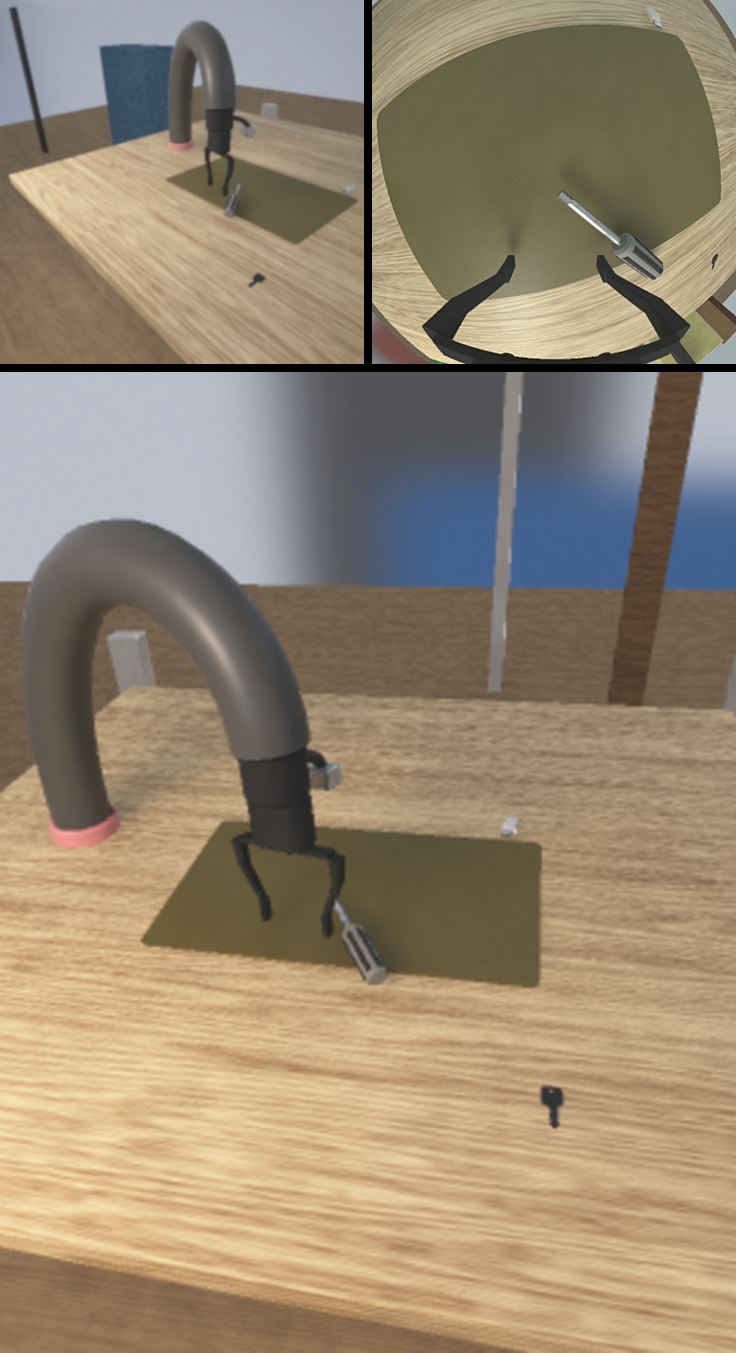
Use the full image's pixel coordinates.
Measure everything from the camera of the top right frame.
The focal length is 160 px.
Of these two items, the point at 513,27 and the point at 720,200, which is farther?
the point at 720,200

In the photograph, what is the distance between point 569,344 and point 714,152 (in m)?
0.37

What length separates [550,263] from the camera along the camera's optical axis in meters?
0.15

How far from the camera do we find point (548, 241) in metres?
0.14

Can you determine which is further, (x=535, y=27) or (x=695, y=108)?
(x=695, y=108)

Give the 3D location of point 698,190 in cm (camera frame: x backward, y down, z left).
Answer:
(-15.2, 1.0, -18.4)

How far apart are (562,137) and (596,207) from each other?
2.71 inches

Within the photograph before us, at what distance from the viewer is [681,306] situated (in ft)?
0.64

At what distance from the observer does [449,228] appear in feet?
0.44

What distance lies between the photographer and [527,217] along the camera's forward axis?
13.9 cm

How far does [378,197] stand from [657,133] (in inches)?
13.39

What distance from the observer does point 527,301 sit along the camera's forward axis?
0.16 m

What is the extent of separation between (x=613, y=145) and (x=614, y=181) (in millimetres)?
32

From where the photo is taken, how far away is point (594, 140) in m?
0.13

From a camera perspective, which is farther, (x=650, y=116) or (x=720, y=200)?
(x=720, y=200)

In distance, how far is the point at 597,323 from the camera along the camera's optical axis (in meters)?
0.17

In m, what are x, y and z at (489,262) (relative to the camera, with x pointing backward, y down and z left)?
(-0.143, 0.081, 0.065)

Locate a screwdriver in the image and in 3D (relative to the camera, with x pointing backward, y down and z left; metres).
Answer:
[623,245], at (-0.128, 0.056, -0.061)
